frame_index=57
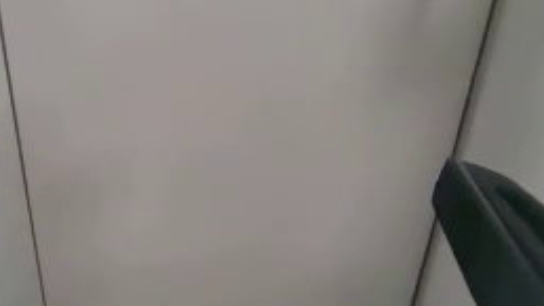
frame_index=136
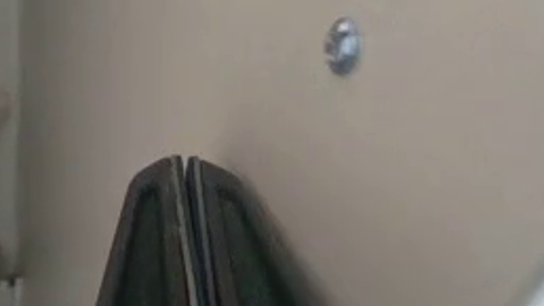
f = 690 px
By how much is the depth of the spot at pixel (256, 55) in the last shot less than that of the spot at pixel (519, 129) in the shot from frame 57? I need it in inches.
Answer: 20.4
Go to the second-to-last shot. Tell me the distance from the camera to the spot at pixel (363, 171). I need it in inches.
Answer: 26.0
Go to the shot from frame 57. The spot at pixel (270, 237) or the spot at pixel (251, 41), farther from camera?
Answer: spot at pixel (270, 237)
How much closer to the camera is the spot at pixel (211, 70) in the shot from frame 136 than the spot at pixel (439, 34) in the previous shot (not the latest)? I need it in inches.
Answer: 17.4
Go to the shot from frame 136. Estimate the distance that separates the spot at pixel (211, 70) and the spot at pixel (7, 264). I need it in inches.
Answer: 18.9
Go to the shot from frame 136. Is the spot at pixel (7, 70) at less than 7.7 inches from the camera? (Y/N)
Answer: N
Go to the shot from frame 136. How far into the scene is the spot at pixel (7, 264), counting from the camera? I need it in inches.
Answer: 22.4
